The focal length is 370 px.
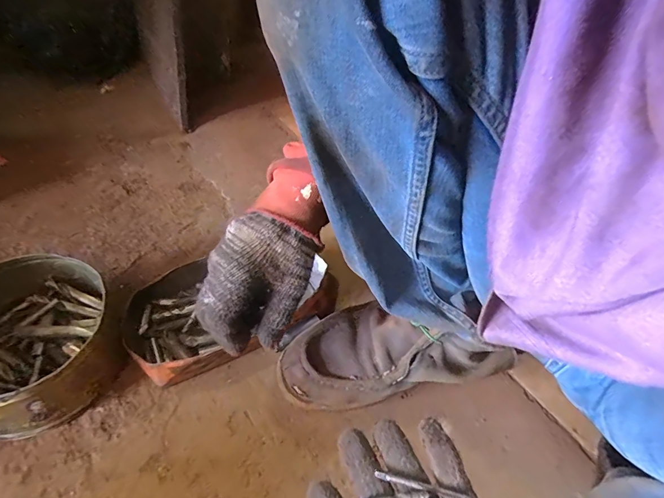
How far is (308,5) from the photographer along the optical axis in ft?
0.561

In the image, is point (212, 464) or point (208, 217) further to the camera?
point (208, 217)

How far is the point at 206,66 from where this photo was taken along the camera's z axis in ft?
2.808

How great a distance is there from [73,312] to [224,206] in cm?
29.5

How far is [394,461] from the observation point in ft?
0.879

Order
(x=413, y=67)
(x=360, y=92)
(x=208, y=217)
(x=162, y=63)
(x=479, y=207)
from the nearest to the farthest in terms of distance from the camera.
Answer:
(x=413, y=67) < (x=360, y=92) < (x=479, y=207) < (x=208, y=217) < (x=162, y=63)

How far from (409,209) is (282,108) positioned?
0.742 m

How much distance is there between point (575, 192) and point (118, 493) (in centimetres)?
44.5

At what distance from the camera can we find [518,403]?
0.447 metres

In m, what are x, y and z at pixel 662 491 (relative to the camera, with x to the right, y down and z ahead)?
(0.223, 0.164, 0.266)

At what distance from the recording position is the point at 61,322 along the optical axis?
0.435 m

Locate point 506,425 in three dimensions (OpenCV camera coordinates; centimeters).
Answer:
(19.5, 19.8, 42.9)

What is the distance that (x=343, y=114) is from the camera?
8.33 inches

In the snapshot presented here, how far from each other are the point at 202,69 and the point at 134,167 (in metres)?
0.297

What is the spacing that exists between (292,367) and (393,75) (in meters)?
0.328

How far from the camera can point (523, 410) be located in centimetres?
44.2

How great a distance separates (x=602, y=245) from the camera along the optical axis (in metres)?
0.157

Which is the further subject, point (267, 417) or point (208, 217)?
point (208, 217)

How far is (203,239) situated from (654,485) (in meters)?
0.582

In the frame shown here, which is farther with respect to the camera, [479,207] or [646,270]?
[479,207]

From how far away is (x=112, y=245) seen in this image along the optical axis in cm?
55.5

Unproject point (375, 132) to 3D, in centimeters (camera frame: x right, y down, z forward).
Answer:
(2.4, -6.5, 21.0)

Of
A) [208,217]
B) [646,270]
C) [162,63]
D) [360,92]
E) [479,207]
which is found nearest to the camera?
[646,270]
